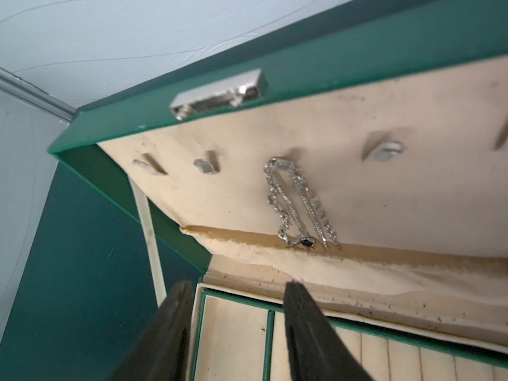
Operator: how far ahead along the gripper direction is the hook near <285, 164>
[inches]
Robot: Around 1.8 inches.
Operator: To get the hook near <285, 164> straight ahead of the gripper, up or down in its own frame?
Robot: Up.
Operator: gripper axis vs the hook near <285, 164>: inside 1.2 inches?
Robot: Nope.
